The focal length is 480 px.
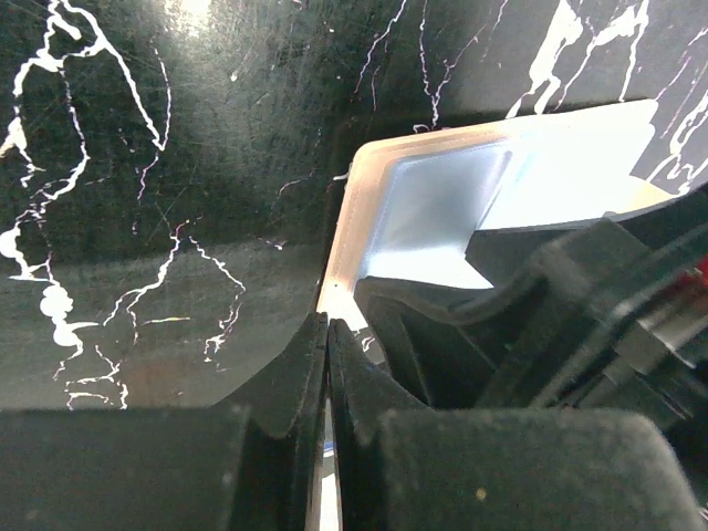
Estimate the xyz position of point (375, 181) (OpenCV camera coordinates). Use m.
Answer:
(0.007, -0.028, 0.164)

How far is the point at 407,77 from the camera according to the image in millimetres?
148

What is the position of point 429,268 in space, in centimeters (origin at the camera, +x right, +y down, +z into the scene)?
(3.4, 0.1, 21.7)

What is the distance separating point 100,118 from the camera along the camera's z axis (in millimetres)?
111

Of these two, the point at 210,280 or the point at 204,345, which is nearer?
the point at 210,280

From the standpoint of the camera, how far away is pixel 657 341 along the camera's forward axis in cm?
8.2

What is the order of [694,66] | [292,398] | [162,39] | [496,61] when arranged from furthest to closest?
[694,66], [496,61], [162,39], [292,398]

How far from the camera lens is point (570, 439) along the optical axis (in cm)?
3.3

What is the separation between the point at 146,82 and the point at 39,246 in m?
0.055

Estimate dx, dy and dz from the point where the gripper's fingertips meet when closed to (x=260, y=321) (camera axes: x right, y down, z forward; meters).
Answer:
(-0.030, 0.004, 0.048)

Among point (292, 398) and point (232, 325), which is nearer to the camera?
point (292, 398)

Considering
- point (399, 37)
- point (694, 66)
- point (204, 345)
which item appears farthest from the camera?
point (694, 66)

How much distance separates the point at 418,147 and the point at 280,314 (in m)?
0.088

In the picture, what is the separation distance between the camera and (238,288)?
0.580 ft

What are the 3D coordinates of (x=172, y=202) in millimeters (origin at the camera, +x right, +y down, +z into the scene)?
(-53, -18, 137)

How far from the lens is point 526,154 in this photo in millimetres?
198

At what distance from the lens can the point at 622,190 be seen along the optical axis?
0.263 metres

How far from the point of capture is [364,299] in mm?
188

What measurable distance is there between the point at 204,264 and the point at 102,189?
0.044 meters

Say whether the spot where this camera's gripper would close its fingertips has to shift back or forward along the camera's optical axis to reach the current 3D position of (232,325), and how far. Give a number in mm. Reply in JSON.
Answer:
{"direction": "forward", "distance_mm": 41}

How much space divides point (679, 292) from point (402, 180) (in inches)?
3.89

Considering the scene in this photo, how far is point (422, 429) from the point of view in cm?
3.3

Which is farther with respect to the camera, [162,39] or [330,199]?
[330,199]

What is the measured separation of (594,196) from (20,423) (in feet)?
0.880

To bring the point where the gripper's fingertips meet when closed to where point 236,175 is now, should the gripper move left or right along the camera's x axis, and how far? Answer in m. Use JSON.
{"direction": "left", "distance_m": 0.026}

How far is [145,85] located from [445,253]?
0.142m

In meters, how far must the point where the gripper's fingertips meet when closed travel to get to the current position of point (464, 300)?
0.043
